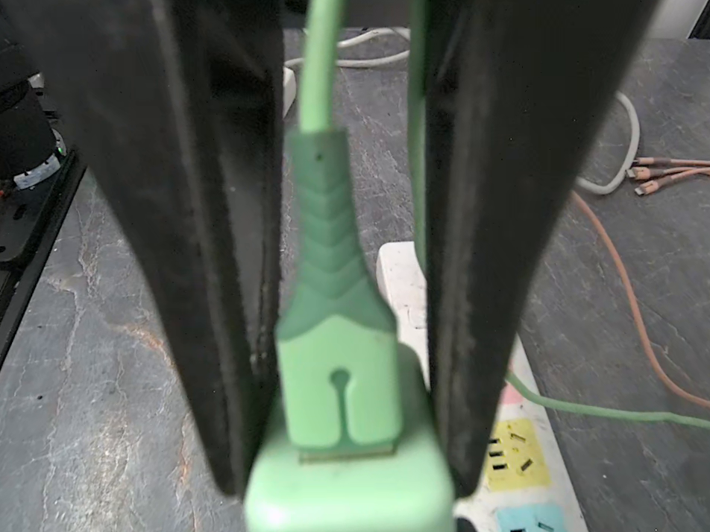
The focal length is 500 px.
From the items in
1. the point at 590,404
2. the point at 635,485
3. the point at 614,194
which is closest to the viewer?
the point at 635,485

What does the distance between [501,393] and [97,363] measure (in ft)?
1.046

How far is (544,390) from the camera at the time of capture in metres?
0.323

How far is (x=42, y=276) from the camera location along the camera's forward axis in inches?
14.07

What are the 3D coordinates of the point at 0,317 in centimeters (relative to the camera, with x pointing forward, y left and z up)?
(34.2, 24.0, -3.2)

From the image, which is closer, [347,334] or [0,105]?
[347,334]

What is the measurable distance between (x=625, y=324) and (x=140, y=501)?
0.329 m

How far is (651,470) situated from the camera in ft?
0.969

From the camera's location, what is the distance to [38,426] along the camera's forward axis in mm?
294

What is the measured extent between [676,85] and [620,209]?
23.3cm

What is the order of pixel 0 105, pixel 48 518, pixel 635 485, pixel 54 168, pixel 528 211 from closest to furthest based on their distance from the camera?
pixel 528 211 < pixel 48 518 < pixel 635 485 < pixel 0 105 < pixel 54 168

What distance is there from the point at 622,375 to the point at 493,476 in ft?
0.438

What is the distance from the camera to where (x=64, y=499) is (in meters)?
0.271

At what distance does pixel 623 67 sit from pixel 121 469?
309mm

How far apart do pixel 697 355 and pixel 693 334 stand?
0.016 meters

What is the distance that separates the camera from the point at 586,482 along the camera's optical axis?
289mm

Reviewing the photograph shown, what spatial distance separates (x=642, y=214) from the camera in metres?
0.425

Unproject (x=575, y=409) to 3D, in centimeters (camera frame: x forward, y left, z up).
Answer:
(31.4, -13.8, -8.4)

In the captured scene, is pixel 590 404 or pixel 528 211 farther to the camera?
pixel 590 404

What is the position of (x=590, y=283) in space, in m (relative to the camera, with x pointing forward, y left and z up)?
(0.378, -0.178, -0.012)

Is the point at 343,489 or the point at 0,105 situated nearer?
the point at 343,489

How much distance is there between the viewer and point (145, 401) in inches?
12.04

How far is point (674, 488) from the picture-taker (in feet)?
0.951
